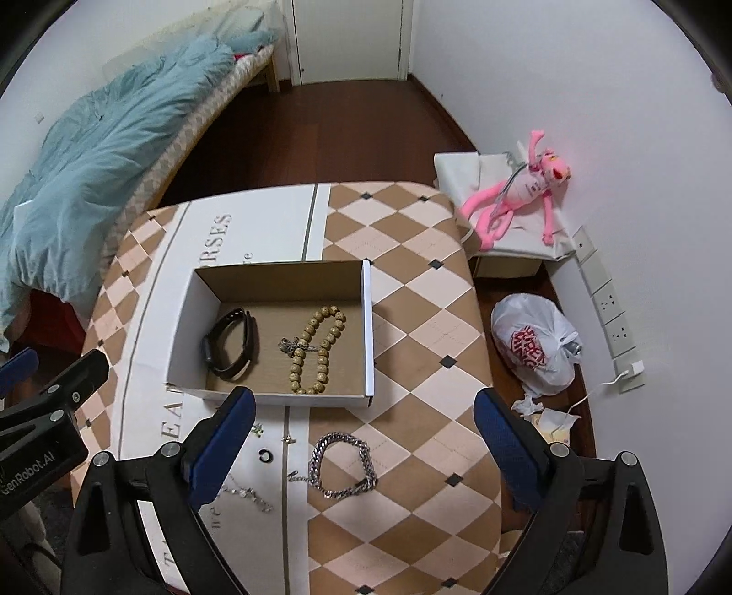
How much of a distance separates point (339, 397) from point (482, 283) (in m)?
0.74

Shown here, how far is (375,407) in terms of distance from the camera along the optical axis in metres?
0.26

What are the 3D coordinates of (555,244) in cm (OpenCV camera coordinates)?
(54.9, -19.1, 66.0)

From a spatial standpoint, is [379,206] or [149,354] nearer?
[149,354]

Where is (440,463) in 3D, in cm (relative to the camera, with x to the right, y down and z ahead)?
(7.2, 14.3, 23.2)

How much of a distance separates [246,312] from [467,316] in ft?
0.79

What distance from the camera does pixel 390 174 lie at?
1.10m

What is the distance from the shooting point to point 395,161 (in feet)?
3.77

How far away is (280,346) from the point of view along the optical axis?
0.28 meters

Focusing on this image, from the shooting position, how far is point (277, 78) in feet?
5.06

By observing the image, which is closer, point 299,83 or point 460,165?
point 460,165

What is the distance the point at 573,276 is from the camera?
0.64 m

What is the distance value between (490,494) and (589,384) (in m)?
0.62

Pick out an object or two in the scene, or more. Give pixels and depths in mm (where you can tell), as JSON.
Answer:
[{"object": "pink plush toy", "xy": [517, 192], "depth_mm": 670}, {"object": "thick silver chain bracelet", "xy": [343, 465]}, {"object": "open cardboard box", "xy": [368, 321], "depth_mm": 220}, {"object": "tan bead bracelet", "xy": [320, 348]}, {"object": "black ring", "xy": [264, 456]}, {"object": "black wristband", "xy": [231, 343], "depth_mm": 282}]

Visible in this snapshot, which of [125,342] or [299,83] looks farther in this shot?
[299,83]

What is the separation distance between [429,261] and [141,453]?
1.382ft

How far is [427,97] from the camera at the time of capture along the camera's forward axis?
1489mm

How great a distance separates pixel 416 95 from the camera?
157.3 cm
